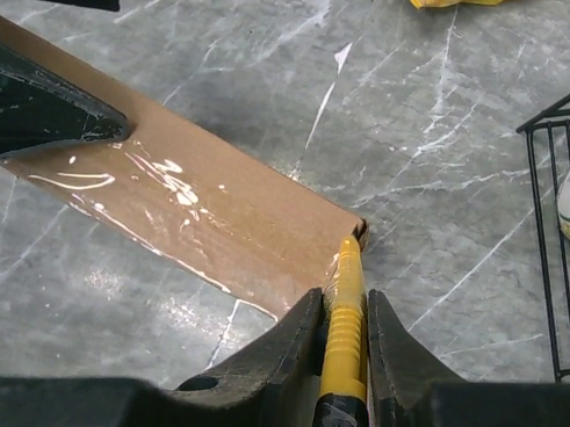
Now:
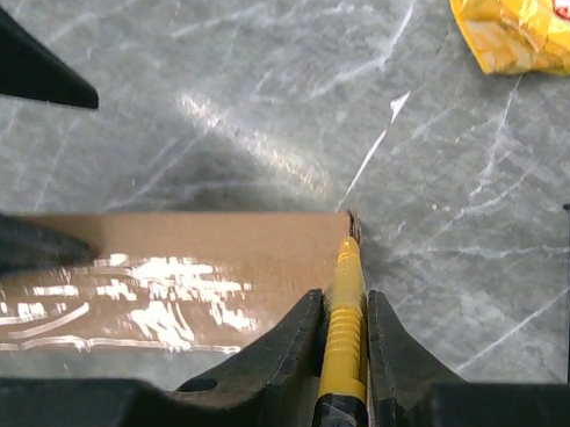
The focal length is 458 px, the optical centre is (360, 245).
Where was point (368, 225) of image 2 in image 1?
[330, 175]
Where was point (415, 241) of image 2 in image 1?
[378, 185]
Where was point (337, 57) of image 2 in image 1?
[277, 19]
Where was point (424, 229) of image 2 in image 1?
[385, 171]
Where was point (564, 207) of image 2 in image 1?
[517, 130]
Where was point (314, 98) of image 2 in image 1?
[260, 61]
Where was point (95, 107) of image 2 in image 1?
moved
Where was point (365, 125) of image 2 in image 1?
[313, 80]
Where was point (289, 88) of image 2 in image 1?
[235, 56]
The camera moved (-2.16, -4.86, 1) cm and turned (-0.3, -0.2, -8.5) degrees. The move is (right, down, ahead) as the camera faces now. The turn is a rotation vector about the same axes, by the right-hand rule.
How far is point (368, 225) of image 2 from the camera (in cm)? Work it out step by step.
Same point in image 1: (330, 175)
Lens distortion: small
With the camera's turn undone = (330, 175) rotated by (0.3, 0.2, 8.5) degrees = (342, 169)
Shift in y = 169 − 225 = -56 px
Pixels from centre = 169 − 245 = -76 px
Depth = (focal length × move down − pixels from centre × move ahead) / shift = (458 × (-4.86) − (-76) × 1) / (-56) = (-2225.88 − (-76)) / (-56) = -2149.88 / (-56) = 38.4 cm
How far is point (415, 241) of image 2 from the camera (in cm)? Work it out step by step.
Same point in image 1: (378, 185)
Lens distortion: small
With the camera's turn undone = (378, 185) rotated by (0.3, 0.2, 8.5) degrees = (388, 186)
Shift in y = 186 − 241 = -55 px
Pixels from centre = 186 − 245 = -59 px
Depth = (focal length × move down − pixels from centre × move ahead) / shift = (458 × (-4.86) − (-59) × 1) / (-55) = (-2225.88 − (-59)) / (-55) = -2166.88 / (-55) = 39.4 cm
